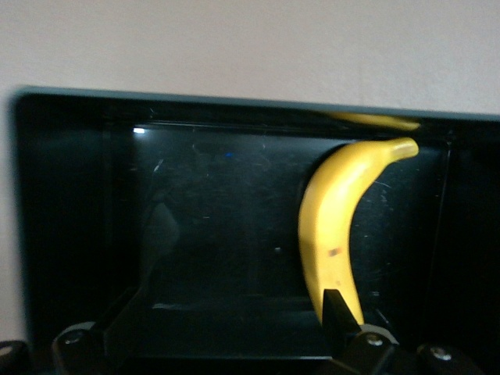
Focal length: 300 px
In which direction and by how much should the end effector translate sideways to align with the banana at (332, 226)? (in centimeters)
Right by 7.0 cm

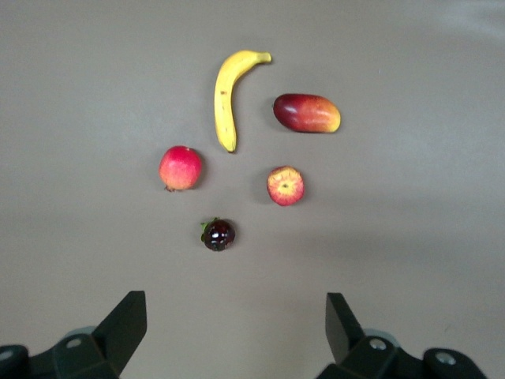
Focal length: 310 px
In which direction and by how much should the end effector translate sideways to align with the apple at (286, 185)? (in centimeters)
Right by 6.4 cm

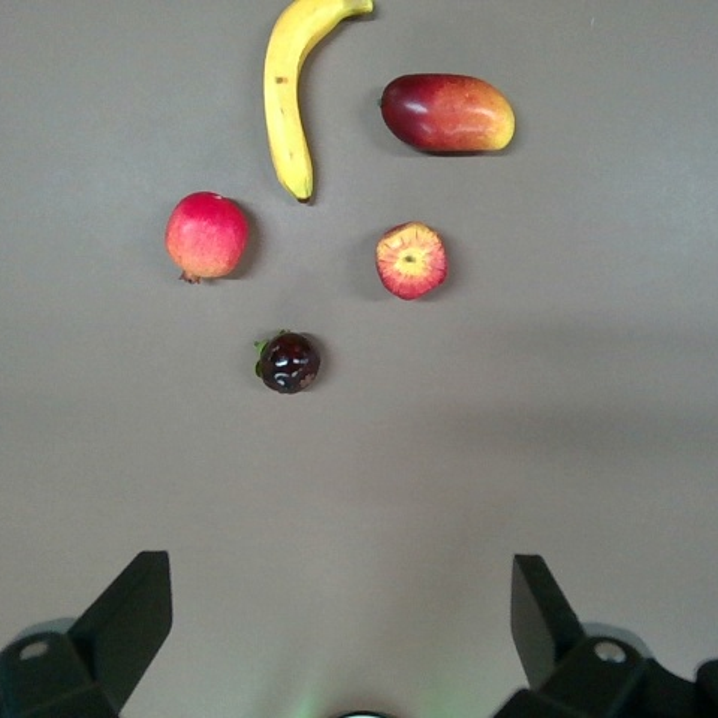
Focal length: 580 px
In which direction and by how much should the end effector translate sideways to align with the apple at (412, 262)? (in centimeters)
Right by 4.1 cm

